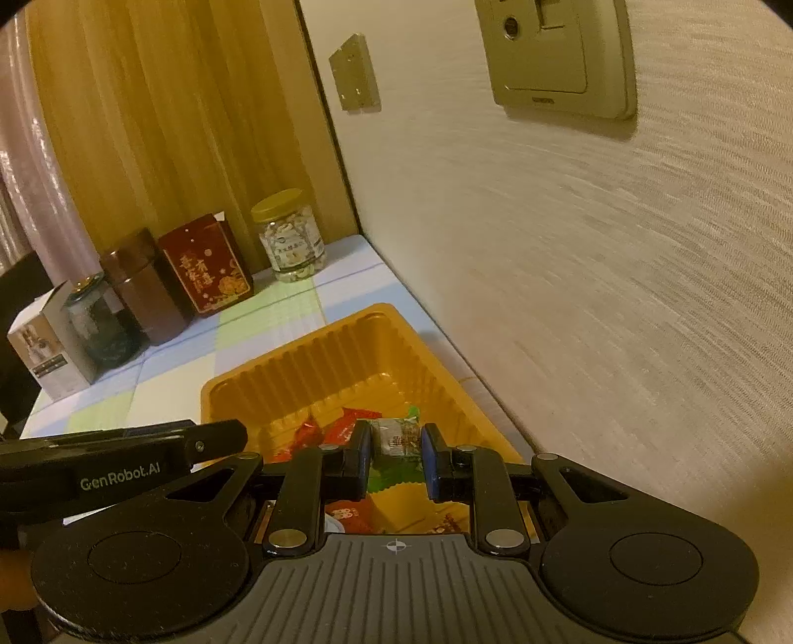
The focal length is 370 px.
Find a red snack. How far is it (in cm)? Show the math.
Location: (340, 430)
Endpoints: (324, 440), (365, 409)
Size in the image = sqrt((365 - 324)^2 + (440 - 409)^2) = 51 px
Physical size ≈ 4.5 cm
Depth = focal length * physical size / size in the image = 370 * 4.5 / 51 = 32.6 cm
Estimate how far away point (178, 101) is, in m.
0.45
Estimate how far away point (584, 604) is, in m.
0.04
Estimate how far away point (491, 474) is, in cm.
8.0
